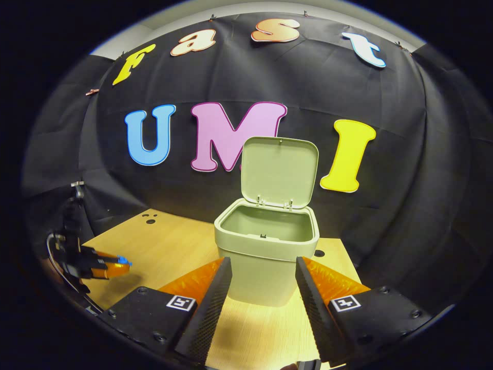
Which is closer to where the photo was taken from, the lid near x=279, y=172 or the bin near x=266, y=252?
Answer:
bin
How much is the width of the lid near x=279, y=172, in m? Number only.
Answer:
0.197
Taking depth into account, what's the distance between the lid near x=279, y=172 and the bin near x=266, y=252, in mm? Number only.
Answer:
233
